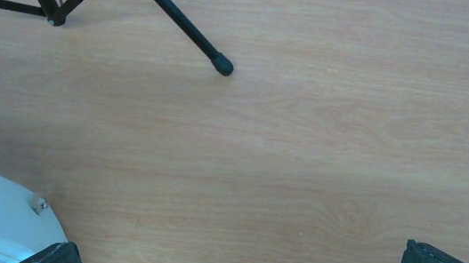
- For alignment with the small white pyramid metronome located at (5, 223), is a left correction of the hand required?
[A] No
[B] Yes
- B
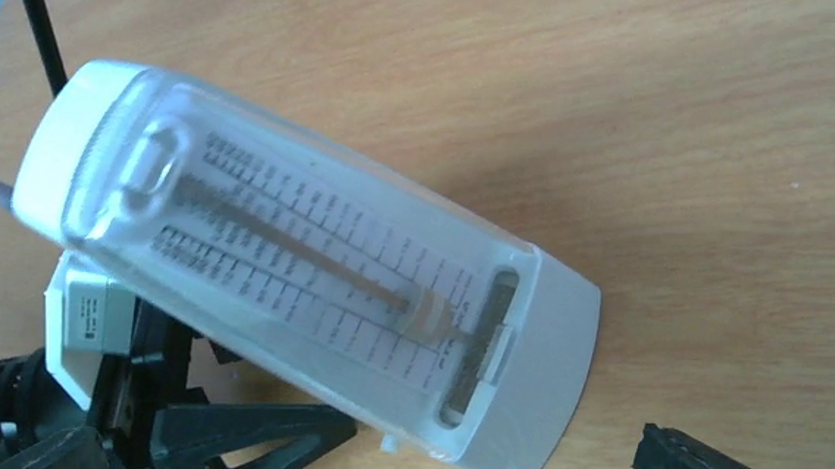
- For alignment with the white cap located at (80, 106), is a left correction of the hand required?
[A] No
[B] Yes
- B
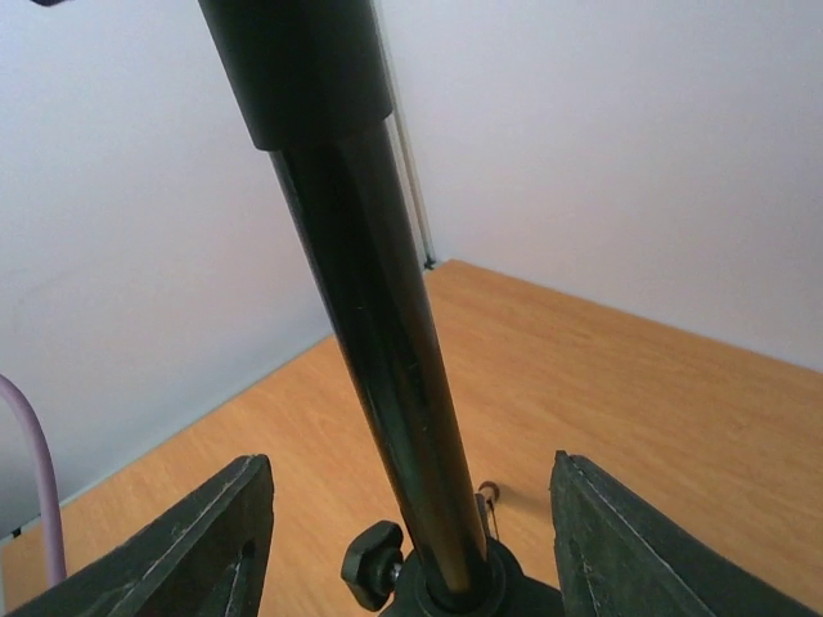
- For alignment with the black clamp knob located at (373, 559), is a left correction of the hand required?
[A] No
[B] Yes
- B
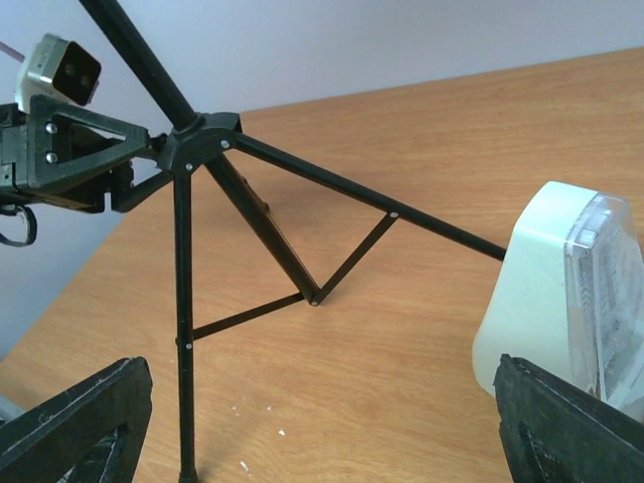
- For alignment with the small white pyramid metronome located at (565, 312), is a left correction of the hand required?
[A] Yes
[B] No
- B
